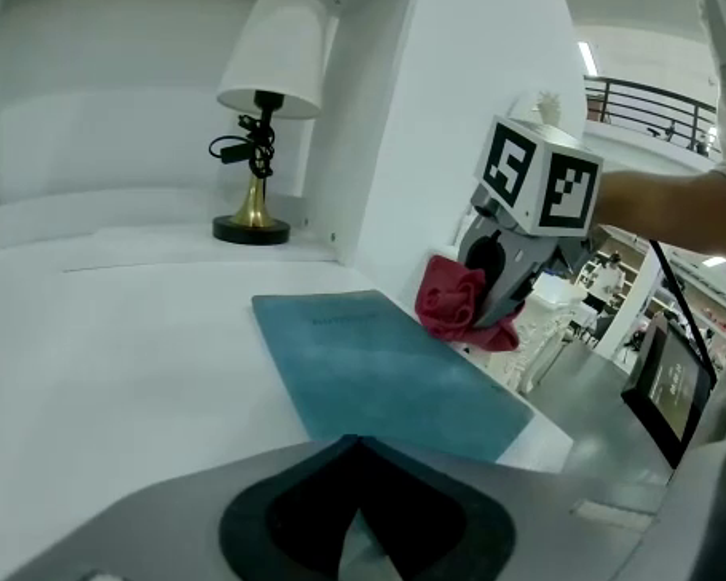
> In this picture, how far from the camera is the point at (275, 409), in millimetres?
117 millimetres.
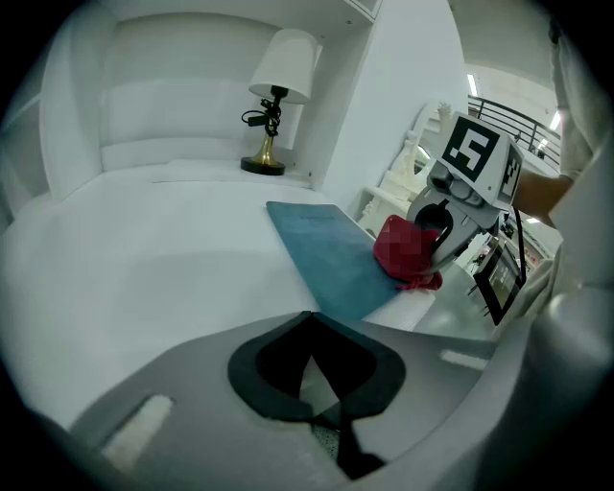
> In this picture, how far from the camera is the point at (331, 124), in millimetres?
316 millimetres.
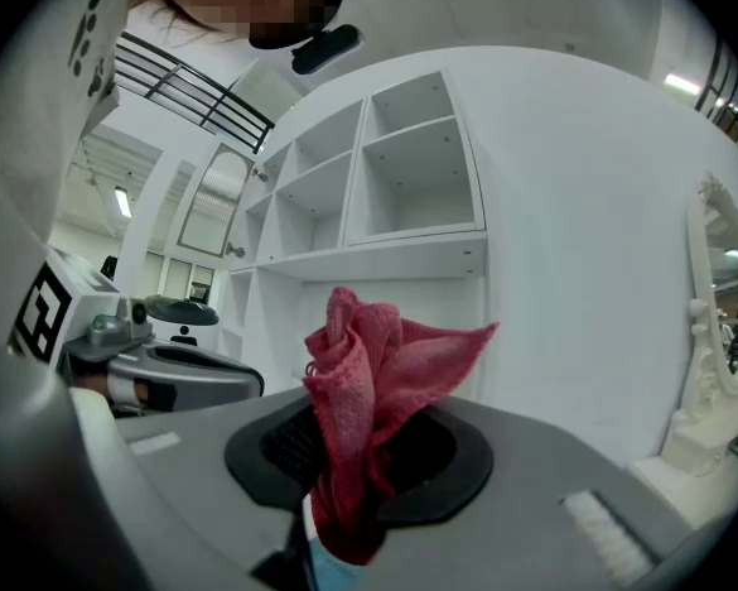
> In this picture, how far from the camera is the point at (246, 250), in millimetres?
810 millimetres.
